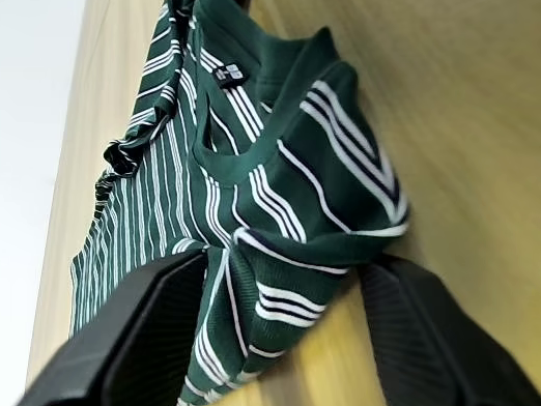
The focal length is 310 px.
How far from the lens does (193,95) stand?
0.224 meters

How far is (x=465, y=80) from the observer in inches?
3.77

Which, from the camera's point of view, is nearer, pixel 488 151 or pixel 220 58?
pixel 488 151

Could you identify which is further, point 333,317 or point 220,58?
point 220,58

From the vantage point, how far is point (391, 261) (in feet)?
0.267

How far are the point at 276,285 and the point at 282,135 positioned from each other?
0.175 ft

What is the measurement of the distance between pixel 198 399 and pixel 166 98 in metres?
0.209

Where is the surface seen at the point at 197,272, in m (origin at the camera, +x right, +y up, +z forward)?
(-0.022, -0.021, 0.092)

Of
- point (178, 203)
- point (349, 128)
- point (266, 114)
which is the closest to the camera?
point (349, 128)

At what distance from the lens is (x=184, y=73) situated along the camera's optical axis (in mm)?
239

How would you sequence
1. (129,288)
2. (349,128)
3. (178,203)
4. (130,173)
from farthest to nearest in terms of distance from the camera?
(130,173) → (178,203) → (349,128) → (129,288)

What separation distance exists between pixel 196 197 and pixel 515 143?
0.148 meters

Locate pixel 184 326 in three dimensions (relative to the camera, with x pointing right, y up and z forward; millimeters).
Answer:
(-23, -33, 82)

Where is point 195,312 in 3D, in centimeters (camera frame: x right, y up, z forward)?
(-2.2, -3.2, 9.0)

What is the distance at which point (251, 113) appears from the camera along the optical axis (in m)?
0.156

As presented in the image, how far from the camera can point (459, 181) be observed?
90mm

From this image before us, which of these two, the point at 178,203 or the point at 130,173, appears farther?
the point at 130,173

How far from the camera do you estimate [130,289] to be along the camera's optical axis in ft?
0.227

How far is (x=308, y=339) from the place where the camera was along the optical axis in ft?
0.380

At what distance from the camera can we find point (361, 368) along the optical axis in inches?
3.91

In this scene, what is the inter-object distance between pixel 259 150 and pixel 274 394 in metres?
0.099

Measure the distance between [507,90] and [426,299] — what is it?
0.209 ft
